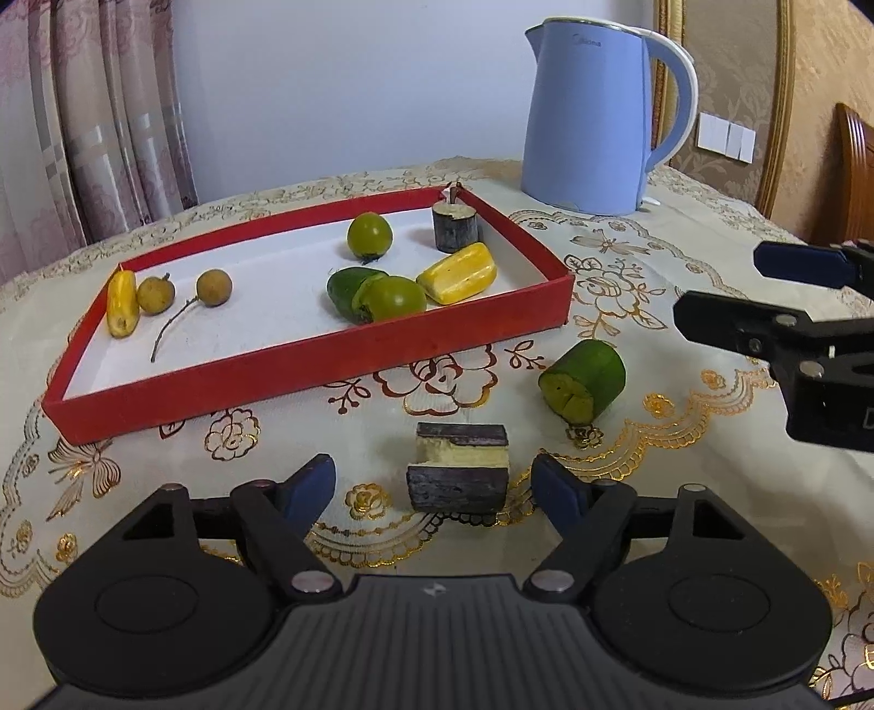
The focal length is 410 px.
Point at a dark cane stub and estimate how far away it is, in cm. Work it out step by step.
Position in the image: (455, 225)
Opposite edges: (433, 228), (477, 223)
Size in the image = √((477 − 433)² + (228 − 223)²) = 44 px
Real size ≈ 3.5 cm
Depth = focal length × real size ÷ size in the image = 410 × 3.5 ÷ 44 = 32.6 cm
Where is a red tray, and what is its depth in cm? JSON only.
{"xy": [306, 377], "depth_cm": 19.6}
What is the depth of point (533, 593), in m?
0.059
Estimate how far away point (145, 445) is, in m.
0.172
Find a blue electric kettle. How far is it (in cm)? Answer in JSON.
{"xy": [596, 115], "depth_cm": 35.2}
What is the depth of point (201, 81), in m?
0.832
